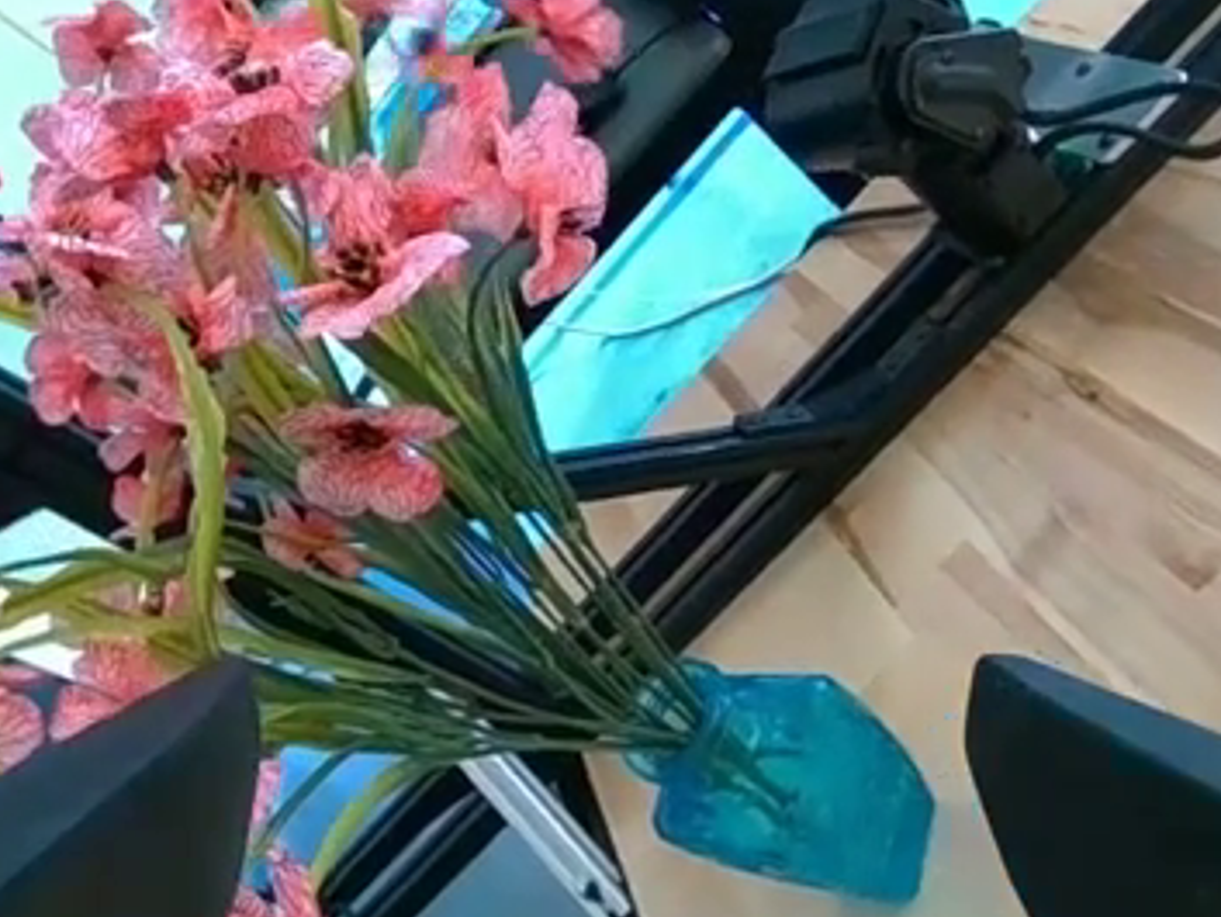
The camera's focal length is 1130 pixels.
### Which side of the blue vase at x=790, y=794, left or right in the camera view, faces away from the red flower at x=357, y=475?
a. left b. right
b

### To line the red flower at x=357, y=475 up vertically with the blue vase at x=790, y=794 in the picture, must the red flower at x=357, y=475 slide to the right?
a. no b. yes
b

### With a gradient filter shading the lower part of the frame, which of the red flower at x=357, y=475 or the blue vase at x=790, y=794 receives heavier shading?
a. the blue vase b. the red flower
a

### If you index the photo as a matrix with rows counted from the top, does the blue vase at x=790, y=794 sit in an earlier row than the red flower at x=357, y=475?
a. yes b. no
b

